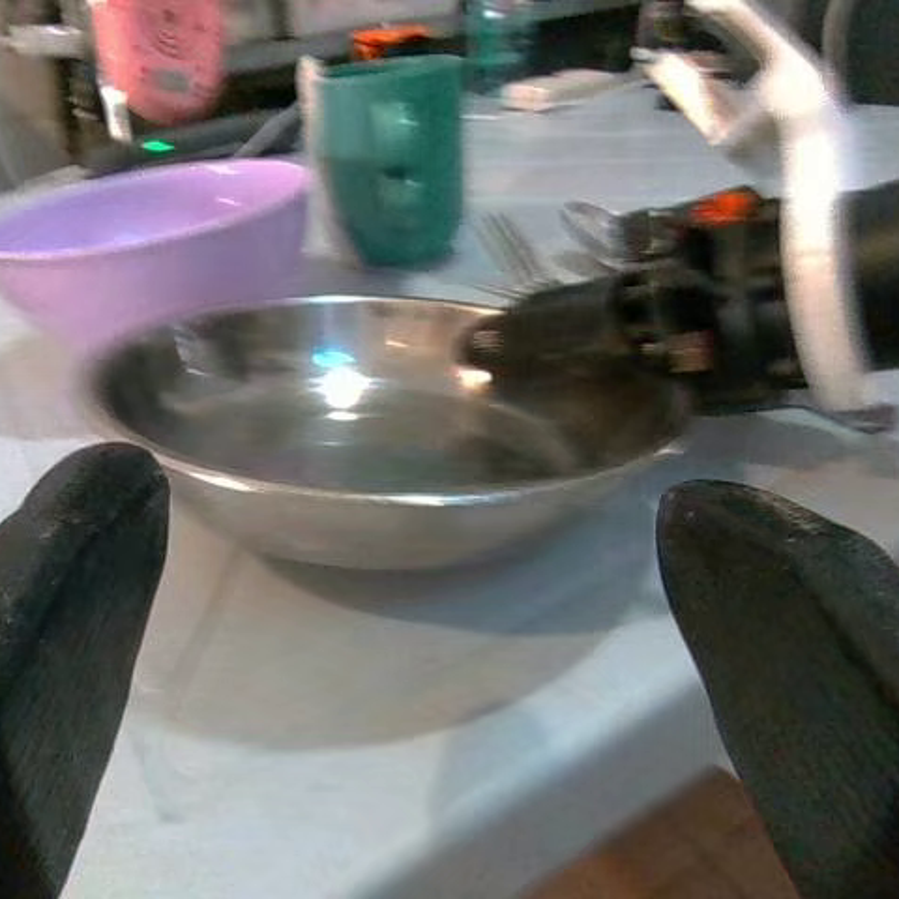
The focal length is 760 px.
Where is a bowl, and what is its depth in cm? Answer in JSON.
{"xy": [111, 257], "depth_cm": 26.3}
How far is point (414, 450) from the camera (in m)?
0.246
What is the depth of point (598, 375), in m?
0.229
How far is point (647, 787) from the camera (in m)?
0.173
